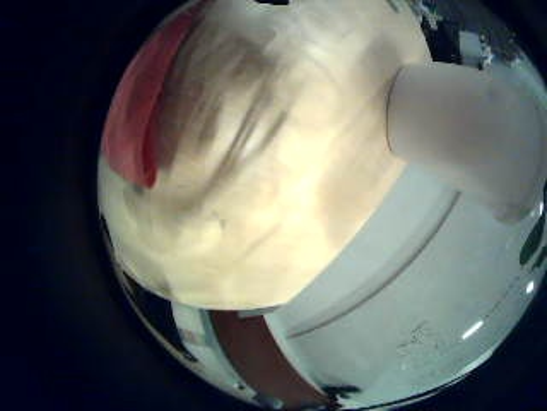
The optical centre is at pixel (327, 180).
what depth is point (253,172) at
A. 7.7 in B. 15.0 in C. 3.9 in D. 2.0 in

C. 3.9 in

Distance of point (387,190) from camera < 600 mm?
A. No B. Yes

B. Yes

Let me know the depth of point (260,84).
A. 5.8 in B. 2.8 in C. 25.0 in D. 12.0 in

B. 2.8 in

